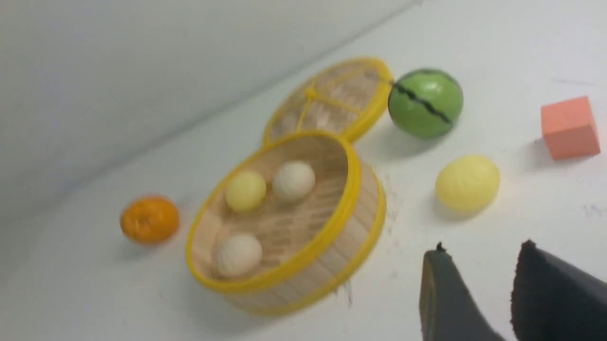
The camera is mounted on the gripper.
The span of the steamer basket at [348, 211] from edge to edge is 183 millimeters.
Seen from the camera, of the steamer basket at [348, 211] and the orange at [150, 216] the further one is the orange.
Seen from the camera, the outer yellow bun at [466, 187] lies at a depth of 344 millimeters.
